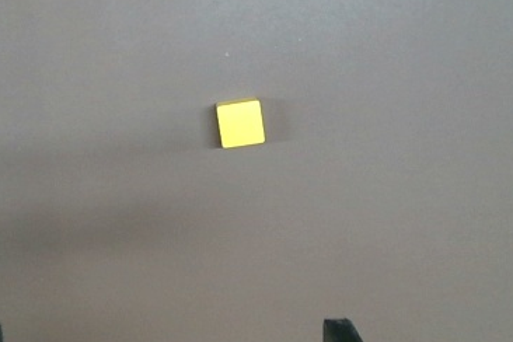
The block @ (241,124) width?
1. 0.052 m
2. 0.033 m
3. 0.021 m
1
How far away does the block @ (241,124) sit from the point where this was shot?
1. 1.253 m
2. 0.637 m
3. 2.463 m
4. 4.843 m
2
